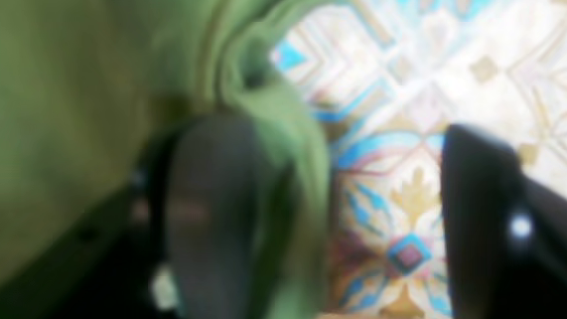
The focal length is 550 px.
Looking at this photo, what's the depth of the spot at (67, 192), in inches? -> 7
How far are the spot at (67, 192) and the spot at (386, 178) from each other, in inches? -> 4
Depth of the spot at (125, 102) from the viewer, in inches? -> 7
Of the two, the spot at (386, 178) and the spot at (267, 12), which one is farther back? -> spot at (386, 178)
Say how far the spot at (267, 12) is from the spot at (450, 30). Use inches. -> 2
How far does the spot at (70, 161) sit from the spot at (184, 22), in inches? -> 2
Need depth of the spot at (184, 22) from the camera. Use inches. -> 6
